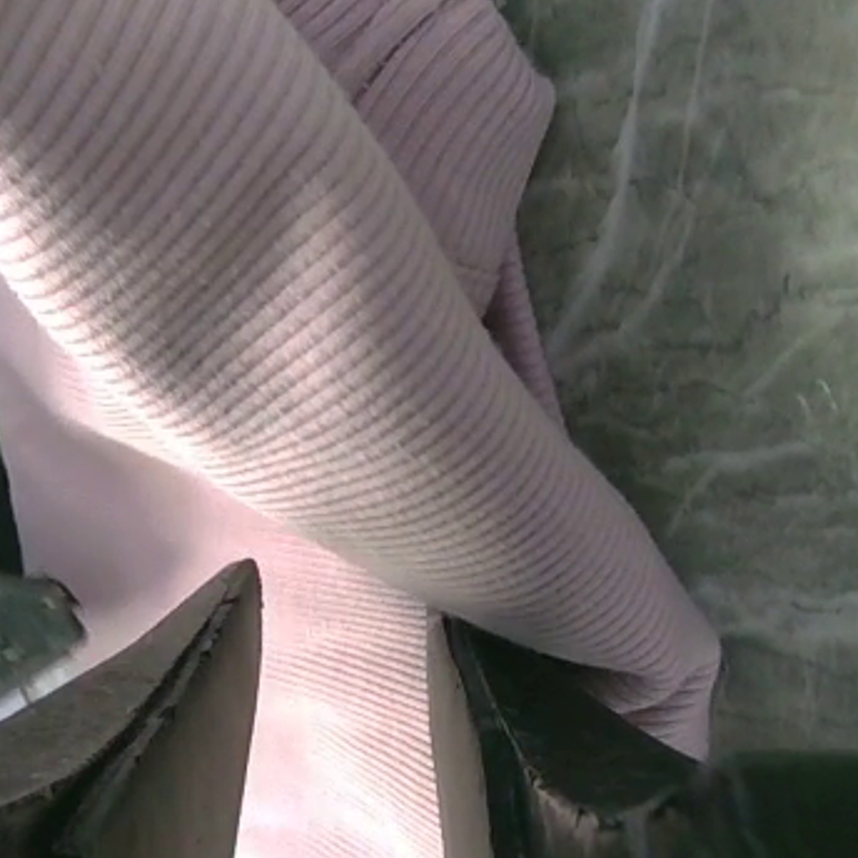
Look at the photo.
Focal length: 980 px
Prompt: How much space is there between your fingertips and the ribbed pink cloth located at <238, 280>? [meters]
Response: around 0.074 m

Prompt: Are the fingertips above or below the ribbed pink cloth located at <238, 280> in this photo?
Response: below

